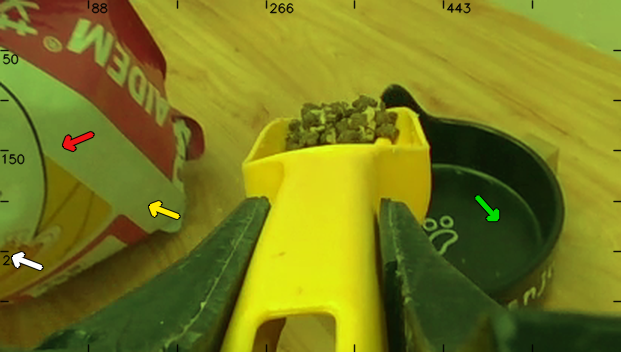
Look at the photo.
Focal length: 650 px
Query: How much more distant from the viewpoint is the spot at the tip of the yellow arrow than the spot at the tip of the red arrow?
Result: 7.5 centimeters
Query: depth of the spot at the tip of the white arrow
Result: 30.1 centimeters
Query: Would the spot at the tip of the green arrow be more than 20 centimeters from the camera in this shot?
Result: yes
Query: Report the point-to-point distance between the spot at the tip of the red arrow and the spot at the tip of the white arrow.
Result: 5.8 centimeters
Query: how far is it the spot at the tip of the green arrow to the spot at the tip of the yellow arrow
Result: 18.7 centimeters
